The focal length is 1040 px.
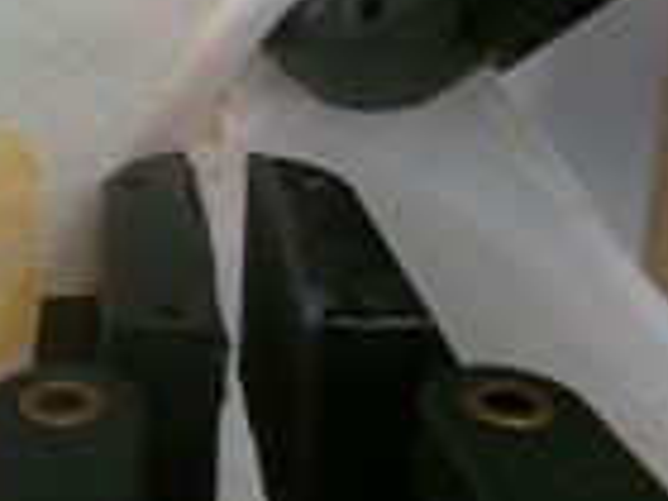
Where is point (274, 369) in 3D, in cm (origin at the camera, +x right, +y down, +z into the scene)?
(-0.5, 1.0, 8.6)

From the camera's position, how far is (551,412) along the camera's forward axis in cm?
7.5

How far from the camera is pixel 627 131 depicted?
221 millimetres

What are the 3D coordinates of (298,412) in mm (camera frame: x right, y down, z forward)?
(-3, 12, 79)

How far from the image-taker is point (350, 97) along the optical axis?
0.108 metres

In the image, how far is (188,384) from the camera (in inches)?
3.07

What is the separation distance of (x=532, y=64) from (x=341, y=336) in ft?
0.469

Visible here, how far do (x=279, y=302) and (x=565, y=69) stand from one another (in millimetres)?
143

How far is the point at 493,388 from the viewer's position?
0.252 feet

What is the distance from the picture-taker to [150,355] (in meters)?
0.077

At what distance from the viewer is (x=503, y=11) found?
0.113m

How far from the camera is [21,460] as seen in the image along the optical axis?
0.064 meters

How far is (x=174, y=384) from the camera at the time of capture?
78 millimetres

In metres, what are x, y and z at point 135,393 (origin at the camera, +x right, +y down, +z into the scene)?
(-0.014, 0.010, 0.072)
